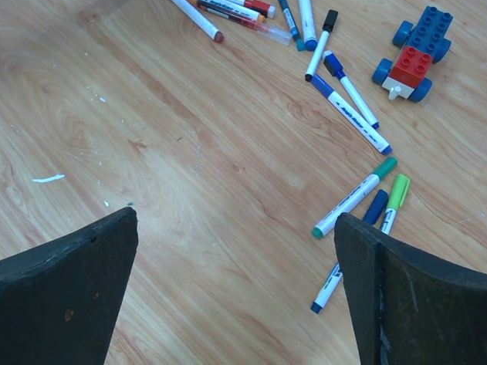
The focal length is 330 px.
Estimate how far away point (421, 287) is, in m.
0.074
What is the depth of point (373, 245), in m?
0.101
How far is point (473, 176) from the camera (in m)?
0.359
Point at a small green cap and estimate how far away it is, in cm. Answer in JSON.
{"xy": [402, 181], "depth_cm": 34.4}
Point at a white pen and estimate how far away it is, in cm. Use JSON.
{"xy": [332, 15], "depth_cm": 40.9}
